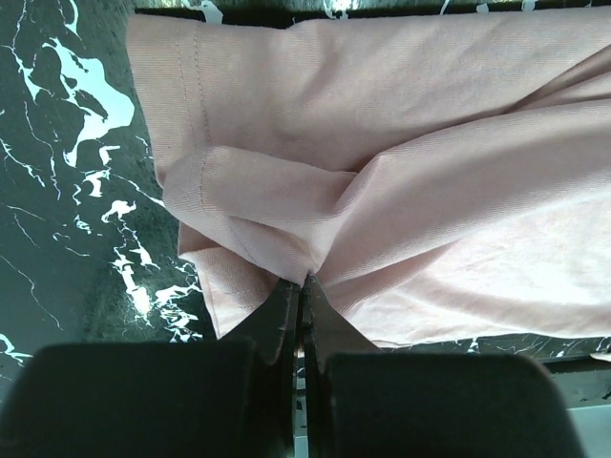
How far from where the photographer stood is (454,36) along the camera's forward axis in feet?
0.467

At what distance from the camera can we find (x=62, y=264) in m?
0.225

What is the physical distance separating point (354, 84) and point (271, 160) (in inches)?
1.76

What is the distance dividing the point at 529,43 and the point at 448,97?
1.40 inches

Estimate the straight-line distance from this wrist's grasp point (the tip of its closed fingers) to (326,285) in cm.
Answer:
1.7

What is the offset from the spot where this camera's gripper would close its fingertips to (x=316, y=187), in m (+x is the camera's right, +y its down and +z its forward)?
(0.006, -0.038, 0.002)

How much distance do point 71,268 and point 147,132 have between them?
0.376 feet

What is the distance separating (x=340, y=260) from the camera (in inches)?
6.35

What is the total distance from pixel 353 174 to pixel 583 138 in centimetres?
9.9

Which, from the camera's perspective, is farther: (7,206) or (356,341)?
(7,206)

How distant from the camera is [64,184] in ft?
0.608

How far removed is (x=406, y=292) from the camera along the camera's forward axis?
10.53 inches

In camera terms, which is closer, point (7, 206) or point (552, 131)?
point (552, 131)

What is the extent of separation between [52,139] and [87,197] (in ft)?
0.111

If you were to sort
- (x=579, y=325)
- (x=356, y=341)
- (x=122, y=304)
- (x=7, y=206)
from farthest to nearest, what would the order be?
(x=579, y=325) → (x=122, y=304) → (x=7, y=206) → (x=356, y=341)

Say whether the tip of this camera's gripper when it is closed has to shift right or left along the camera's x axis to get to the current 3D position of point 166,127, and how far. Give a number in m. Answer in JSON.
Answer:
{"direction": "left", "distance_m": 0.056}

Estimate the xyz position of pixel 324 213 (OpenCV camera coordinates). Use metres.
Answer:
(0.007, -0.008, 0.145)

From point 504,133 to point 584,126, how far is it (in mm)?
34

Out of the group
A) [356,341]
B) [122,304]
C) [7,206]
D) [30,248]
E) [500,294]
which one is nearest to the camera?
[356,341]

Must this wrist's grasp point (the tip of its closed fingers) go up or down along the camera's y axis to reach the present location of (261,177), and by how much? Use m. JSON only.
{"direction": "up", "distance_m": 0.041}

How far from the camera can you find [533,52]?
0.146 meters

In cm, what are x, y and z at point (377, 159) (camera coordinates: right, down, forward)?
(2.9, -3.0, 15.5)

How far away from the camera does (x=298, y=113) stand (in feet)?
0.499

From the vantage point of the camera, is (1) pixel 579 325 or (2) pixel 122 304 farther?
(1) pixel 579 325

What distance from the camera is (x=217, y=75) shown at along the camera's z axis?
14.0 cm

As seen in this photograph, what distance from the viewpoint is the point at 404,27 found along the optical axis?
0.140m

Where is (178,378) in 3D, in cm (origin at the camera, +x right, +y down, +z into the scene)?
(-1.1, 1.3, 3.2)
